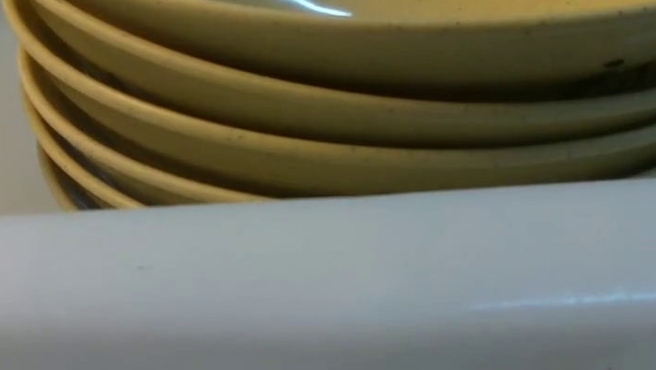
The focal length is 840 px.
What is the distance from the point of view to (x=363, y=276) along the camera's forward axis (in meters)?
0.10

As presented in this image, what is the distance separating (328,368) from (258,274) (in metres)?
0.01

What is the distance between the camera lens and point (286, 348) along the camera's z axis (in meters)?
0.10

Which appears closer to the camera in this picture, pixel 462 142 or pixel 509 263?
pixel 509 263

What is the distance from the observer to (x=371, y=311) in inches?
3.89

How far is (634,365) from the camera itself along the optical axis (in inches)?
4.02

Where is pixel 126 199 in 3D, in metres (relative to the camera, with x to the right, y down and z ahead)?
(-0.044, 0.003, 0.180)

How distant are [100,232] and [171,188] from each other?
0.06 meters

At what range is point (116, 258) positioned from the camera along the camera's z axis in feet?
0.35

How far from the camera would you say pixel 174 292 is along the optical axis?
0.331 ft

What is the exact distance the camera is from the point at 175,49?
0.538 ft

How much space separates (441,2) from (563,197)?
21.1 centimetres

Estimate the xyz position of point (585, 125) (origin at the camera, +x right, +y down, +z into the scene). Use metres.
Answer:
(0.047, -0.011, 0.161)

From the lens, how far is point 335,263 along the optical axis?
0.10 m

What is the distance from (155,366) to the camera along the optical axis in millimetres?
100

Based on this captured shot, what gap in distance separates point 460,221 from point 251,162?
60mm

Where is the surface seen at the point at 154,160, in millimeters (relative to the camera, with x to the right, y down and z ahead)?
(-36, -5, 175)

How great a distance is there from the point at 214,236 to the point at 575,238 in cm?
4.6

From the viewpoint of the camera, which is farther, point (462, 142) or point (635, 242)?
point (462, 142)

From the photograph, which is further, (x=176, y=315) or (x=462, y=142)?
(x=462, y=142)
